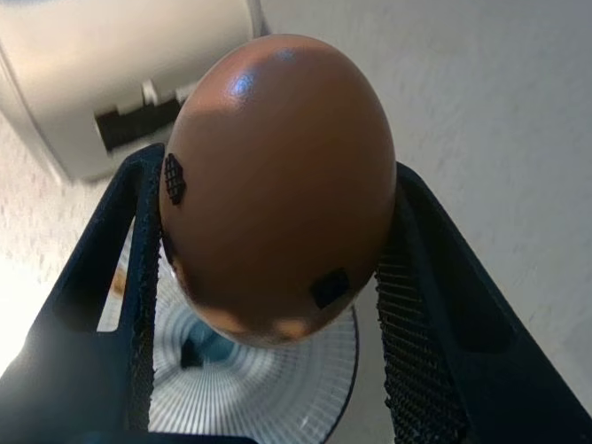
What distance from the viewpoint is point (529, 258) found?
1.521ft

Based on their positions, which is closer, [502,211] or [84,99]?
[84,99]

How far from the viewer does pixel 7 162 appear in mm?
360

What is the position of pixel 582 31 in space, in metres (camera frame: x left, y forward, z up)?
(-0.233, 0.500, 0.157)

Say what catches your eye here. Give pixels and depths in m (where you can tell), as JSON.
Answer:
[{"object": "striped plate", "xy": [247, 392], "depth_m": 0.382}, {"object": "egg", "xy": [277, 179]}]

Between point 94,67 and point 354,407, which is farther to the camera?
point 354,407

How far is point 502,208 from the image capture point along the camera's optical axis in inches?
18.19

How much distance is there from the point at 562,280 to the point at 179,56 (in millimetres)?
358

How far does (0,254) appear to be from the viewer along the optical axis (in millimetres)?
354

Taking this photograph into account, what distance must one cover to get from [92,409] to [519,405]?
1.95 inches

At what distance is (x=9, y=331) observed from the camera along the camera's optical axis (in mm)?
351

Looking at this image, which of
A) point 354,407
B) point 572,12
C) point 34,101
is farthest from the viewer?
point 572,12

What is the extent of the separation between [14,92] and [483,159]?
1.161 feet

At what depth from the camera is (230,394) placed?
0.38m

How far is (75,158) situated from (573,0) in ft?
1.42

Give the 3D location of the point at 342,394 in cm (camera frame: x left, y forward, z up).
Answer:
(-2.8, 37.8, -11.0)

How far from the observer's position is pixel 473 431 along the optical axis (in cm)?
6.8

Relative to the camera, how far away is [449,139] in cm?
45.6
